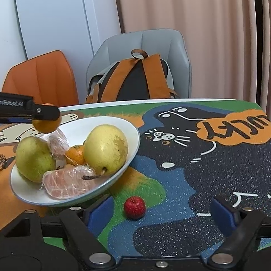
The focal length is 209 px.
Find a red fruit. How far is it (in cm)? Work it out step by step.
Pixel: (134, 207)
Edges: (123, 208), (146, 208)
Apparent size = 146 - 123 = 23 px
True size: about 2.5 cm
Distance = focal length * true size / apparent size = 209 * 2.5 / 23 = 22.7 cm
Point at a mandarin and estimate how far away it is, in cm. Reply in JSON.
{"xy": [46, 125], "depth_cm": 23.2}
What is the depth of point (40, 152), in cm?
25.5
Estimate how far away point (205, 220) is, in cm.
21.1
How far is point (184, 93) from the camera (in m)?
0.751
